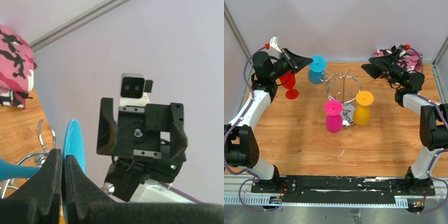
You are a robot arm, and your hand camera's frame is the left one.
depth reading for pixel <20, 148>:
25.8in.
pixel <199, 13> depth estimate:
32.1in.
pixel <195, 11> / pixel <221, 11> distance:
2.7in.
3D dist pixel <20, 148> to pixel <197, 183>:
22.8in.
